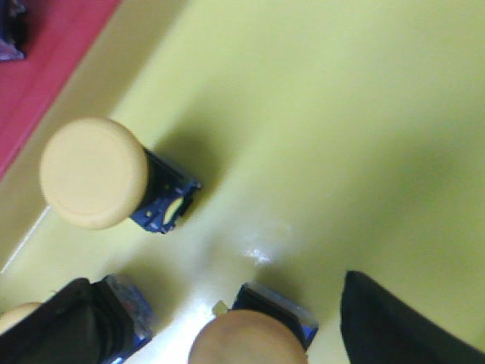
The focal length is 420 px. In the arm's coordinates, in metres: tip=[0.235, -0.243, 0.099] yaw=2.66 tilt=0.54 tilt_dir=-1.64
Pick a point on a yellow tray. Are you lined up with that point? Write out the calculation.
Yellow tray: at (328, 120)
Going straight down, the gripper lands at: (259, 288)
Gap right in the picture ≈ 0.032 m
Gap up in the picture ≈ 0.077 m
Picture right, in the arm's axes = (cos(yaw), sin(yaw)) = (cos(2.66), sin(2.66)) = (-0.886, 0.463)
Picture up, in the arm's axes = (-sin(yaw), cos(yaw)) = (-0.463, -0.886)
Move = gap right × picture right + gap up × picture up = 0.032 × (-0.886, 0.463) + 0.077 × (-0.463, -0.886) = (-0.064, -0.053) m
Goal = tip + move = (0.235, -0.243) + (-0.064, -0.053) = (0.171, -0.296) m
Distance to move = √((-0.064)² + (-0.053)²) = 0.083 m
Lined up (within 0.02 m)? 0.083 ≥ 0.02, so no
